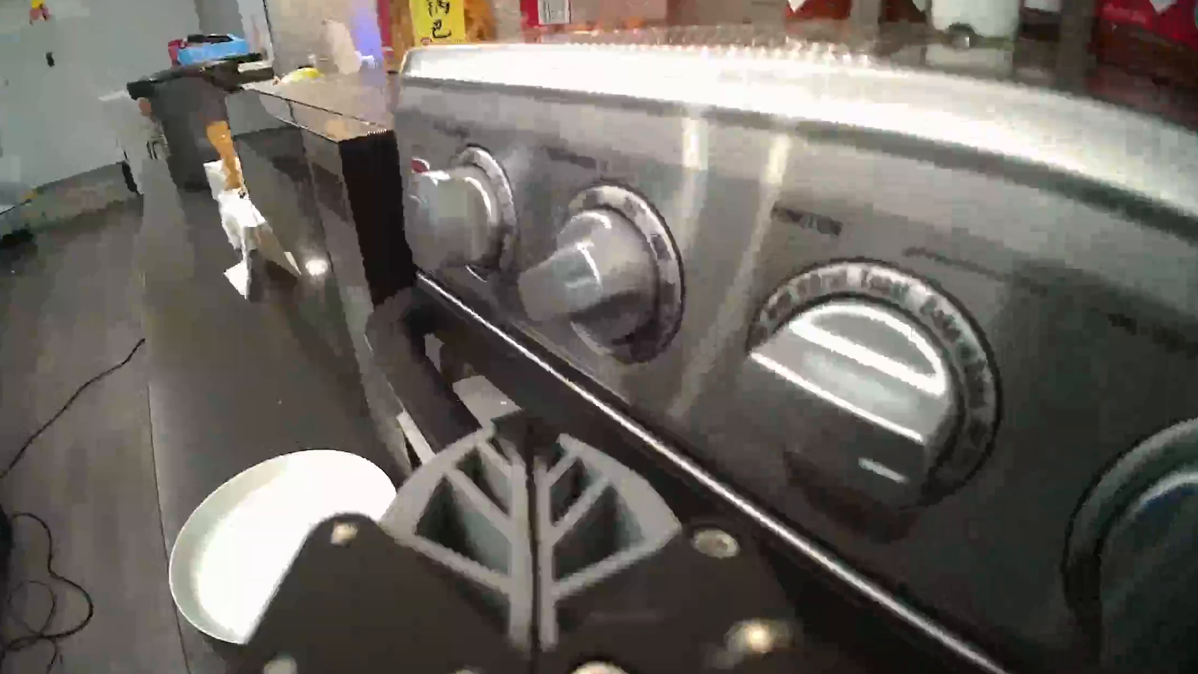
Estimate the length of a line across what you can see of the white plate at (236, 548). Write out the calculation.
True size ≈ 18.0 cm
Opposite edges: (181, 611), (351, 453)
Apparent size = √((351 − 181)² + (611 − 453)²) = 232 px
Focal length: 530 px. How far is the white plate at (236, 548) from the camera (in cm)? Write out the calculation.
Depth = focal length × true size / apparent size = 530 × 18.0 / 232 = 41.1 cm
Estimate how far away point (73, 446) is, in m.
1.736
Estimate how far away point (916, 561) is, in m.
0.092
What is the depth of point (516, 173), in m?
0.167
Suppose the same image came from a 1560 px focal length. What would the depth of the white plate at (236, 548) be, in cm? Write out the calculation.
Depth = focal length × true size / apparent size = 1560 × 18.0 / 232 = 121.0 cm
